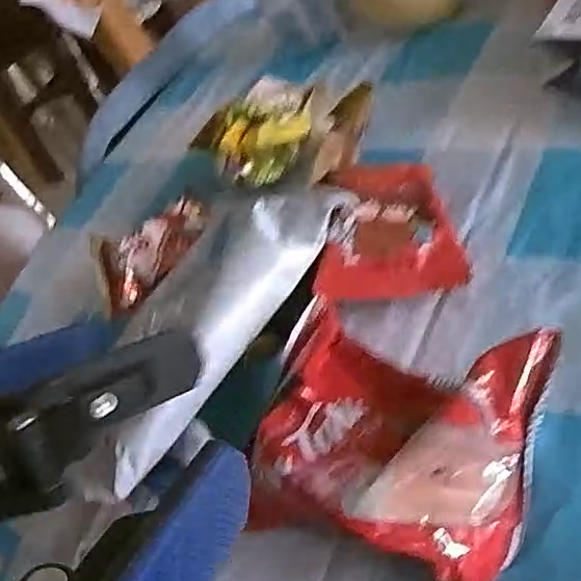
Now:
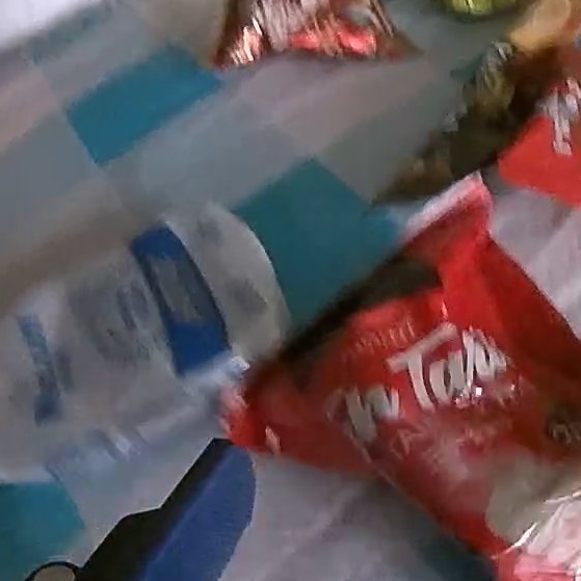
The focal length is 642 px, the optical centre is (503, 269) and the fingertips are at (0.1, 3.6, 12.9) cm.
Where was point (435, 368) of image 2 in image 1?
[317, 432]
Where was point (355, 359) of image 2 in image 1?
[265, 446]
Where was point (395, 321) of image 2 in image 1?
[286, 415]
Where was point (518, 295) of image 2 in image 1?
[362, 365]
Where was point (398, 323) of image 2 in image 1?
[288, 415]
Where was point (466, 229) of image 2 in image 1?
[319, 337]
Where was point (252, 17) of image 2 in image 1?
[124, 270]
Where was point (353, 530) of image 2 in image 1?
[344, 572]
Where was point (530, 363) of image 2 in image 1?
[385, 403]
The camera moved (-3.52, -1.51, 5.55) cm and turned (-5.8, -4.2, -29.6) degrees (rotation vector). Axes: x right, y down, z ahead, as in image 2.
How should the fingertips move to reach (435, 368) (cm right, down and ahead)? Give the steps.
Match in image 1: (317, 432)
Lens distortion: too large to triangulate
Depth by eye ≈ 11.4 cm
Right of the camera = (x - centre x) * depth / focal length = (435 - 503) * 11.4 / 642 = -1.2 cm
Down from the camera = (y - centre y) * depth / focal length = (368 - 269) * 11.4 / 642 = 1.8 cm
From the fingertips = (right, down, depth) - fingertips = (-1.2, 1.8, 11.4) - (0.1, 3.6, 12.9) = (-1.3, -1.8, -1.5) cm
Is that point where the fingertips would close? no
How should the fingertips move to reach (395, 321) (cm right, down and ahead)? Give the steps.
Match in image 1: (286, 415)
Lens distortion: too large to triangulate
Depth by eye ≈ 11.6 cm
Right of the camera = (x - centre x) * depth / focal length = (395 - 503) * 11.6 / 642 = -2.0 cm
Down from the camera = (y - centre y) * depth / focal length = (321 - 269) * 11.6 / 642 = 0.9 cm
From the fingertips = (right, down, depth) - fingertips = (-2.0, 0.9, 11.6) - (0.1, 3.6, 12.9) = (-2.1, -2.7, -1.3) cm
Is that point where the fingertips would close? no
